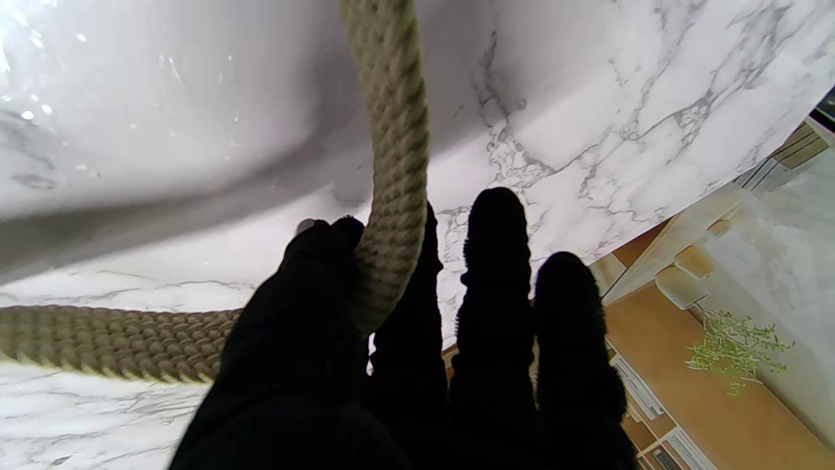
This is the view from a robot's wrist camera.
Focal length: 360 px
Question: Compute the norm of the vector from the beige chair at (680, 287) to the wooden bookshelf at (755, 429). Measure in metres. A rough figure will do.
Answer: 0.25 m

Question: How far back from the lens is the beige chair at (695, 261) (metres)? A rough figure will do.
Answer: 0.69 m

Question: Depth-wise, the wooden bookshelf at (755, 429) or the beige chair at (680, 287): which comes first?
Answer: the wooden bookshelf

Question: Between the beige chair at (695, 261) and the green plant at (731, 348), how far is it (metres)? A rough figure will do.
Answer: 0.17 m

